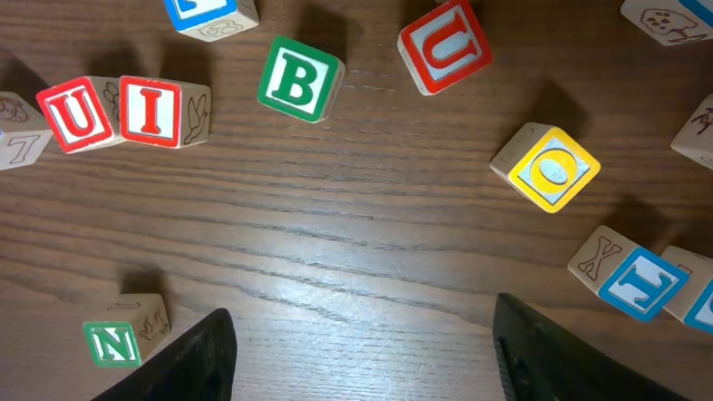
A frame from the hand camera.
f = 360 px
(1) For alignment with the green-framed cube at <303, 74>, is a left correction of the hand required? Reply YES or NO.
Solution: YES
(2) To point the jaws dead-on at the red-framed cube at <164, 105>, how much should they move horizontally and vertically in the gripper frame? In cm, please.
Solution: 8.7 centimetres left, 4.2 centimetres up
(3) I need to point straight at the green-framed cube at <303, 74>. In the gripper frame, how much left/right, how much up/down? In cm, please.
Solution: 2.2 centimetres left, 5.5 centimetres up
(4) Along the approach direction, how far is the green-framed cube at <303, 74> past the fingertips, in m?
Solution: 0.092 metres
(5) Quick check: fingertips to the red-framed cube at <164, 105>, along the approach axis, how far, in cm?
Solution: 9.5 centimetres
